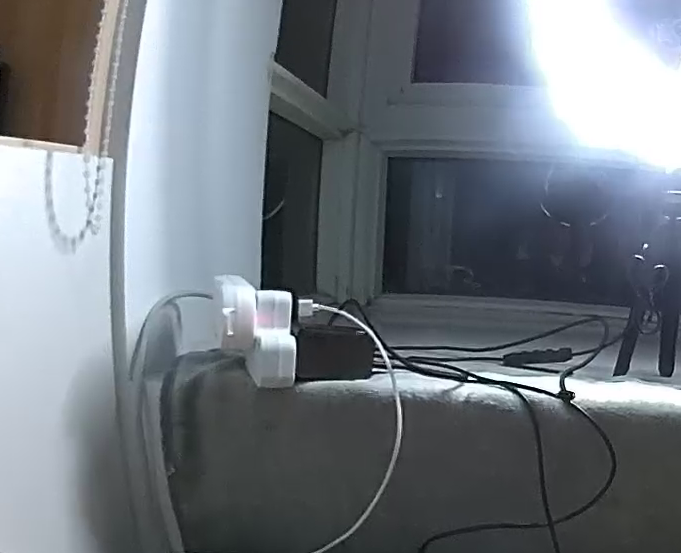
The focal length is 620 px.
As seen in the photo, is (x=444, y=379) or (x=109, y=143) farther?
(x=109, y=143)

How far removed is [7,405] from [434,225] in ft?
3.234

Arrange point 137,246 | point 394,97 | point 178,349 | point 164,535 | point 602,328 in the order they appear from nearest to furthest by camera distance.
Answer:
point 164,535, point 137,246, point 178,349, point 602,328, point 394,97

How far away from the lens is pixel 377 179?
125.9cm

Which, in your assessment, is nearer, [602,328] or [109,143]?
[109,143]

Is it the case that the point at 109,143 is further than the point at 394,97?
No

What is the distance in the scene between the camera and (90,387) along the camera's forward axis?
505 millimetres

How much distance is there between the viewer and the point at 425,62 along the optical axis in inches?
48.18

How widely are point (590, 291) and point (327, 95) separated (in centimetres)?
66.6

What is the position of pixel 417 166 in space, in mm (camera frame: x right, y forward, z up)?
(150, 1264, 230)

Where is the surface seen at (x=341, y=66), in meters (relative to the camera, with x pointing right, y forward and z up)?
(-0.017, 1.213, 0.429)

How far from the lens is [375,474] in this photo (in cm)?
46.3

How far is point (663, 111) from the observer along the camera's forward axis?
1.577ft

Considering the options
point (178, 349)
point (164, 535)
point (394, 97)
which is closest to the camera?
point (164, 535)

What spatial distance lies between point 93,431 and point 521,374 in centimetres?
37.7

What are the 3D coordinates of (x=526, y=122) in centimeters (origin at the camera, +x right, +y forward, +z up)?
(34.6, 116.0, 31.6)

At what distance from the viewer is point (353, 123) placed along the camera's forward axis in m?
1.220

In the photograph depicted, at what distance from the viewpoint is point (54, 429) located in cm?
45.6

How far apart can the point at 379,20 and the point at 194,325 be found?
0.826 m

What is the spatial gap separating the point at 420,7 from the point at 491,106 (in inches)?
10.76

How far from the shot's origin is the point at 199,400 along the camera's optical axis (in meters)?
0.510

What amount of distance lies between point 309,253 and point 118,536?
77.0 centimetres

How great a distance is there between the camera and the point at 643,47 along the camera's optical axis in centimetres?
50.1
